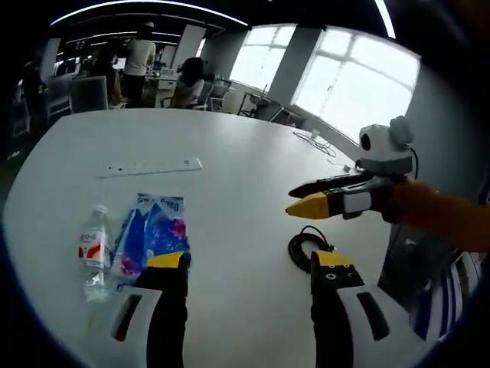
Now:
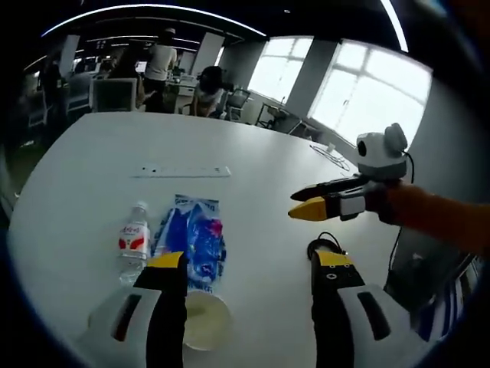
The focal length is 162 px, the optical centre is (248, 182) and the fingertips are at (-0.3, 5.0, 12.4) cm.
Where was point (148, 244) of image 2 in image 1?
[105, 252]
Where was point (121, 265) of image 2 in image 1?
[83, 274]
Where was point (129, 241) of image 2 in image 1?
[86, 249]
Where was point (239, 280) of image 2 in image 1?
[208, 283]
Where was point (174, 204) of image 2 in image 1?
[136, 204]
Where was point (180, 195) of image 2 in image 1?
[142, 193]
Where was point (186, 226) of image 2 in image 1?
[144, 229]
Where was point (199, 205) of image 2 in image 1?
[158, 204]
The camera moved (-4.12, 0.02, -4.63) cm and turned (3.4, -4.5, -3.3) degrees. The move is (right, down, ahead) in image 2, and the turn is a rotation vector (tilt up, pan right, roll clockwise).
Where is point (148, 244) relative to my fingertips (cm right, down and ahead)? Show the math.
Same point in image 1: (105, 252)
Lens distortion: too large to triangulate
Depth by eye ≈ 19.8 cm
Right of the camera ≈ -15.3 cm
Down from the camera ≈ 9.4 cm
From the fingertips = (right, down, depth) - fingertips = (-15.3, 9.4, 19.8) - (-0.3, 5.0, 12.4) = (-15.0, 4.4, 7.4) cm
Is that point where the fingertips would close? no
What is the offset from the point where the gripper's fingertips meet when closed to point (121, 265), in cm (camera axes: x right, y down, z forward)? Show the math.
Same point in image 1: (83, 274)
Lens distortion: too large to triangulate
Depth by eye ≈ 15.3 cm
Right of the camera ≈ -18.2 cm
Down from the camera ≈ 11.8 cm
From the fingertips = (right, down, depth) - fingertips = (-18.2, 11.8, 15.3) - (-0.3, 5.0, 12.4) = (-17.9, 6.8, 2.9) cm
Is that point where the fingertips would close? no
